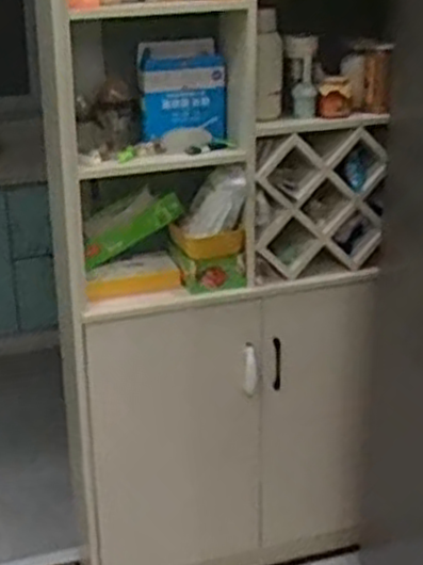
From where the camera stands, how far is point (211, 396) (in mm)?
2019

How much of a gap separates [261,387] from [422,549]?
626 mm

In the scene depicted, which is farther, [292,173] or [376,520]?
[376,520]

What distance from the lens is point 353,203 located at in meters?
1.940

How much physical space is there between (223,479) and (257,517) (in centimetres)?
15.7

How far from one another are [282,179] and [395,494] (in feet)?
2.992

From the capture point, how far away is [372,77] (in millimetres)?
1794

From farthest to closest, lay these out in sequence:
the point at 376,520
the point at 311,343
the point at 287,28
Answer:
the point at 376,520
the point at 311,343
the point at 287,28

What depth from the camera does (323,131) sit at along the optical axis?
5.955 ft

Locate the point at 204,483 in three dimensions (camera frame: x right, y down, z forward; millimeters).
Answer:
(-20, 497, 2108)

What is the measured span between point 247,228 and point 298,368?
15.83 inches

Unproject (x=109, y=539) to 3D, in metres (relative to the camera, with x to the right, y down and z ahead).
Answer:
(-0.251, 0.627, 2.065)

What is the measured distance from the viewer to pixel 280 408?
6.871 ft

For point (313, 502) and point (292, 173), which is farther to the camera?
point (313, 502)

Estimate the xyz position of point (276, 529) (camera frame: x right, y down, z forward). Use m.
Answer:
(0.167, 0.642, 2.233)

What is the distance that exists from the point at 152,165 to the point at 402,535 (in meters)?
1.192

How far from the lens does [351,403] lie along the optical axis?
2147 mm

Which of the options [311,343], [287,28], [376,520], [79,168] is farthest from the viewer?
[376,520]

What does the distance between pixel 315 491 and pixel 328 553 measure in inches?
6.48

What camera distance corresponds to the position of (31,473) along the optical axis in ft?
8.526

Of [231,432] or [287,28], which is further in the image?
[231,432]

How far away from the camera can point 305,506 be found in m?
2.252

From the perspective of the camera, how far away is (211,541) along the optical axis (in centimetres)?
217.5
